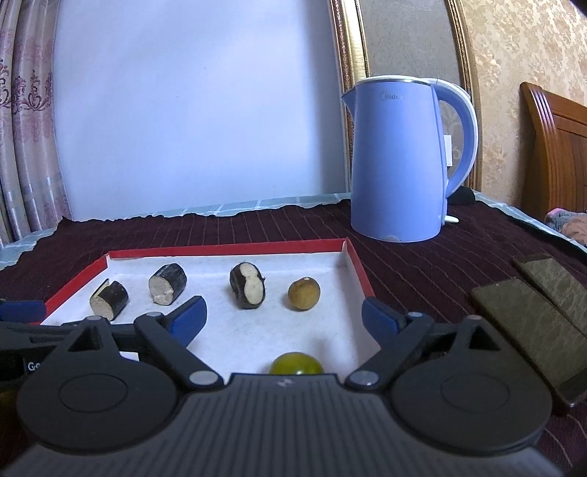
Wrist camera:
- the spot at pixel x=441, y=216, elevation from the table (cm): 2
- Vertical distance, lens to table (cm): 15
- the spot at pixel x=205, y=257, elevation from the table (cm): 2
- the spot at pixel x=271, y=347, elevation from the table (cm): 0
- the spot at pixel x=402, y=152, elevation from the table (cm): 12
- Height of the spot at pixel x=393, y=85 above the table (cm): 21
